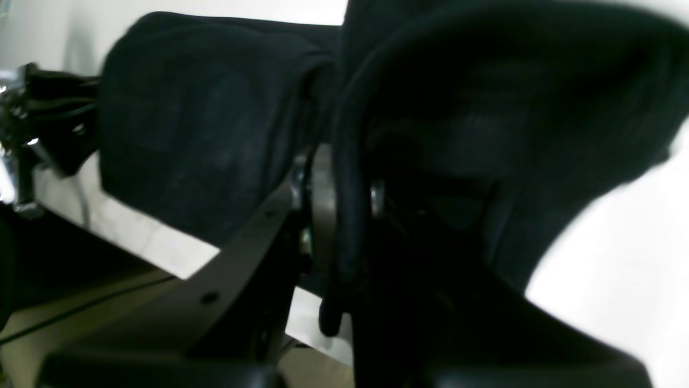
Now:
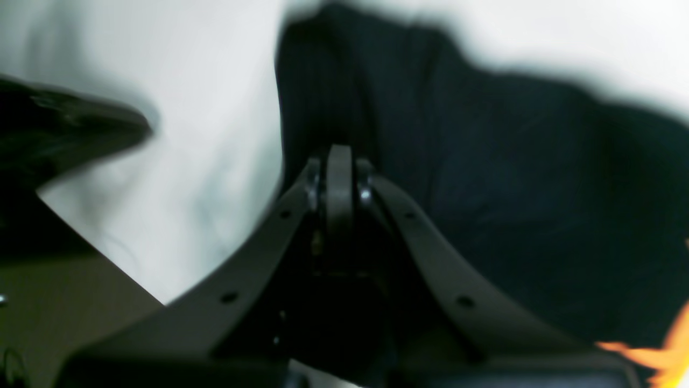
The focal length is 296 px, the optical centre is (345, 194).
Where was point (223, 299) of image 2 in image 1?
on the gripper
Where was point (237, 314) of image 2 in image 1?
on the gripper
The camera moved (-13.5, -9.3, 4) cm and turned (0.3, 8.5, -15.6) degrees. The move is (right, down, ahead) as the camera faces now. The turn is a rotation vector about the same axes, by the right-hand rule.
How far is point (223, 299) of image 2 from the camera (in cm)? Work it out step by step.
Match in image 1: it moves with the camera, so can't triangulate
Depth: about 5.8 cm
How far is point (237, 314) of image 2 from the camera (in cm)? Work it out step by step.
Match in image 1: it moves with the camera, so can't triangulate
Depth: about 5.4 cm
